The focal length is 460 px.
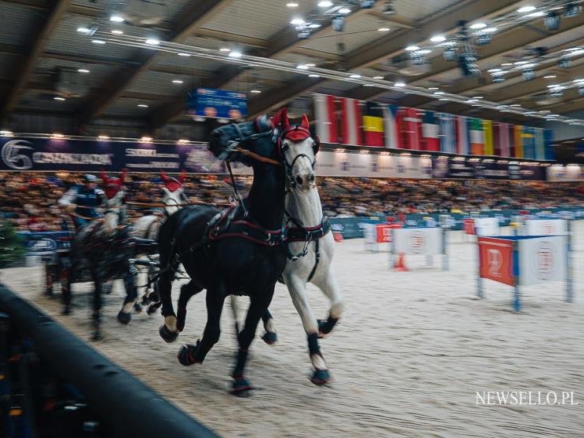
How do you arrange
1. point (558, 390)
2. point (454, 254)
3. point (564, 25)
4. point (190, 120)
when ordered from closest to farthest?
point (558, 390)
point (454, 254)
point (564, 25)
point (190, 120)

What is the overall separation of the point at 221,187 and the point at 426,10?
51.7 ft

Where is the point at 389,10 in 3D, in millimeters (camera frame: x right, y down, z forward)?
(2930, -6260, 13748)

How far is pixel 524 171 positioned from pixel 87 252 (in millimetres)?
39261

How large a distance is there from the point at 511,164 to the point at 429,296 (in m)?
33.4

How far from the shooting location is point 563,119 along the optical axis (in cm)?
3287

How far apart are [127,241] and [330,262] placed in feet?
10.2

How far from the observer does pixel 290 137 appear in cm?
349

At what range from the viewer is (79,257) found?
6542mm

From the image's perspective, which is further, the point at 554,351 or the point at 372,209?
the point at 372,209

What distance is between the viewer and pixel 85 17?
15.0 metres

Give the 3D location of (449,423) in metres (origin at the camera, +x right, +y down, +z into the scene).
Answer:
(1.04, 1.36, 3.06)

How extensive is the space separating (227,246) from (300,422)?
137 centimetres

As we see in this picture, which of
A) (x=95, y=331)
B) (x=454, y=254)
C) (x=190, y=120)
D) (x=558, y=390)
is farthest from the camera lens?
(x=190, y=120)

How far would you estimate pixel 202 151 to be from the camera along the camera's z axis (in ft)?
77.5

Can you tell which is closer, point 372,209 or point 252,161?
point 252,161

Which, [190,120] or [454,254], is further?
[190,120]

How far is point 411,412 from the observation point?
10.7ft

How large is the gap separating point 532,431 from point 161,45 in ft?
51.4

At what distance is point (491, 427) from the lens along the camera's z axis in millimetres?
2992

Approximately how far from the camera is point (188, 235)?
4214mm

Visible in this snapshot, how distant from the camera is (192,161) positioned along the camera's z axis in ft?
76.8

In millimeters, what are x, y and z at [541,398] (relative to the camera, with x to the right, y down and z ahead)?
(1857, 1343, 3443)
